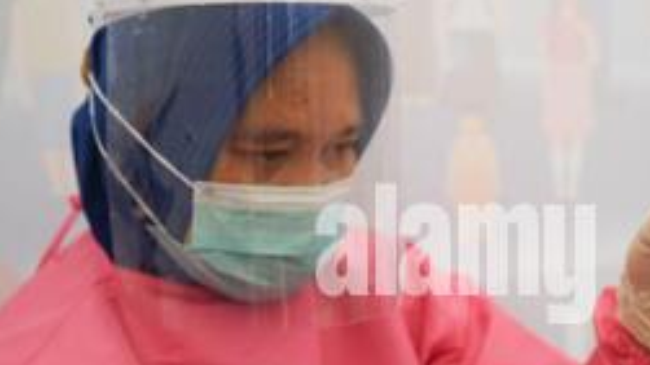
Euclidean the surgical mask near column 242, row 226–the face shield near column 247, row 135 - 5.6 cm
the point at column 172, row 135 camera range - 79.7 cm
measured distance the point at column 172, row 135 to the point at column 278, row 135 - 6.3 cm
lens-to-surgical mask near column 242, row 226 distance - 81.3 cm
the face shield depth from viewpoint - 79.7 cm
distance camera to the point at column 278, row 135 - 79.9 cm
